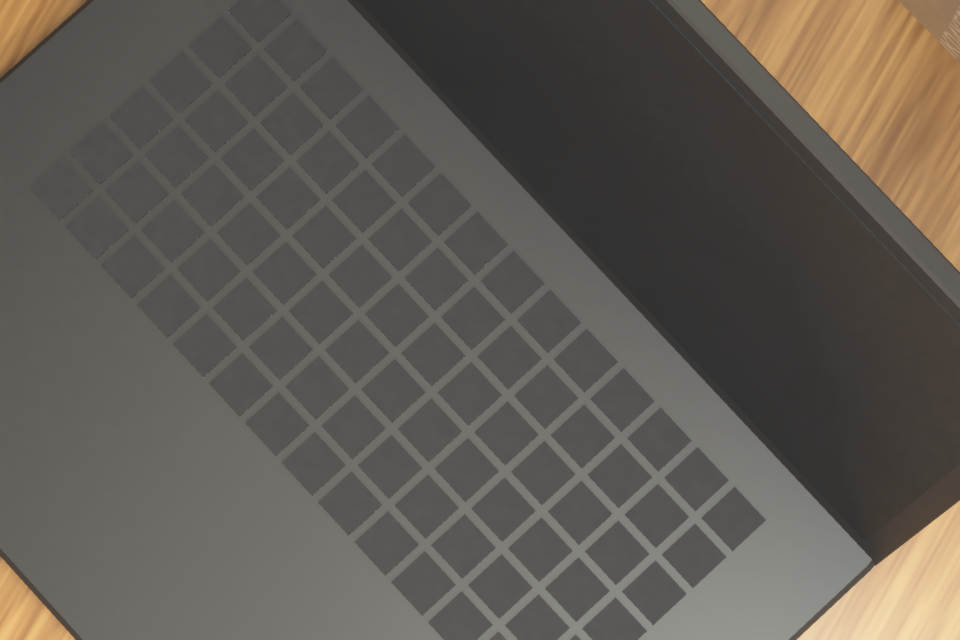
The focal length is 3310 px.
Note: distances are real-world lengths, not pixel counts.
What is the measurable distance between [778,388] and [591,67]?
137mm

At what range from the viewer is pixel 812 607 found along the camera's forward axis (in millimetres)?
1156

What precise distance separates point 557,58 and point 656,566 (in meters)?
0.19

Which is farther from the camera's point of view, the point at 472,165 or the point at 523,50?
the point at 472,165

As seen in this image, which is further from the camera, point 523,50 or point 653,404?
point 653,404

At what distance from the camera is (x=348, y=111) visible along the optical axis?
1.18 meters

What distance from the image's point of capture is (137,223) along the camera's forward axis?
117.5 cm

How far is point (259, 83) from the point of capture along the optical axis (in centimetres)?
118.1

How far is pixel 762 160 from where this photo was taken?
1003mm

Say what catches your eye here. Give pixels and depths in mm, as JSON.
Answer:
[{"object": "laptop", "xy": [451, 328], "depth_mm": 1169}]

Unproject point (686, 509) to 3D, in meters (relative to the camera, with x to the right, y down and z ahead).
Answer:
(0.072, 0.066, 1.161)

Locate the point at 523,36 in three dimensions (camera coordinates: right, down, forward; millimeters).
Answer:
(14, -93, 1082)

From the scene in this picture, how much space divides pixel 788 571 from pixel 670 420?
67 mm

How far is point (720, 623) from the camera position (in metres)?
1.16

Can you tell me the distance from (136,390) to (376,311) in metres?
0.09

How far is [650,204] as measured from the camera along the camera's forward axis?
109.4 cm

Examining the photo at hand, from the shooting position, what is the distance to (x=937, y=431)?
103.8 cm

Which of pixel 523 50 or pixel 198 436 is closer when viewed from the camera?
pixel 523 50
